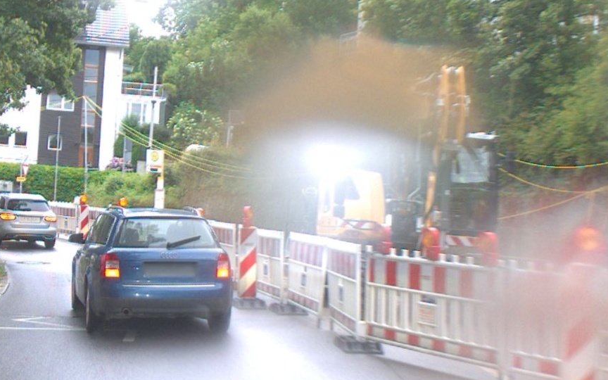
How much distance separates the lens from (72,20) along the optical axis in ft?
75.9

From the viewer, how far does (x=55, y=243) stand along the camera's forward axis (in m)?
31.9

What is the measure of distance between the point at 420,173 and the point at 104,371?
10764mm

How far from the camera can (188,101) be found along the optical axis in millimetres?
76898

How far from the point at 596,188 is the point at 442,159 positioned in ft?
27.5

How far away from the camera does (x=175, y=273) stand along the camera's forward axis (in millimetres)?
12223

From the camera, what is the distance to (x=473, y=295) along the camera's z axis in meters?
11.0

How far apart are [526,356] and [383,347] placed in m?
2.18

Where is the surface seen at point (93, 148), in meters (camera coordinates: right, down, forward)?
(-13.57, -2.58, 72.65)

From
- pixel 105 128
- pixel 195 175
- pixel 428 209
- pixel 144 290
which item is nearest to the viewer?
pixel 144 290

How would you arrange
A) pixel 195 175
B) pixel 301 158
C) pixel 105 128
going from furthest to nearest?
pixel 105 128 → pixel 195 175 → pixel 301 158

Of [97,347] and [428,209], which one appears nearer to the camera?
[97,347]

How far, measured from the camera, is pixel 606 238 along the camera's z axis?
23.5 meters

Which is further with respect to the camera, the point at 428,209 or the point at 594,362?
the point at 428,209

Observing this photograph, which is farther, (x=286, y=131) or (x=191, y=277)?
(x=286, y=131)

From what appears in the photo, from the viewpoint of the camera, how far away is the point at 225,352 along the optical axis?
11.9m

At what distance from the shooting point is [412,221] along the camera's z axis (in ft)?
66.1

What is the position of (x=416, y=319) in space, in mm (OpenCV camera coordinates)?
(1148, 1264, 11724)

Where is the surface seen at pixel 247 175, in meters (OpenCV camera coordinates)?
(-2.28, -0.56, 45.49)

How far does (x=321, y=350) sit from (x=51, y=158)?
6204cm

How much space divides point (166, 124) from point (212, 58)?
5.70 metres

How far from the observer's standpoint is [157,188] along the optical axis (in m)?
51.7

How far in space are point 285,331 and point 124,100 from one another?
62933mm
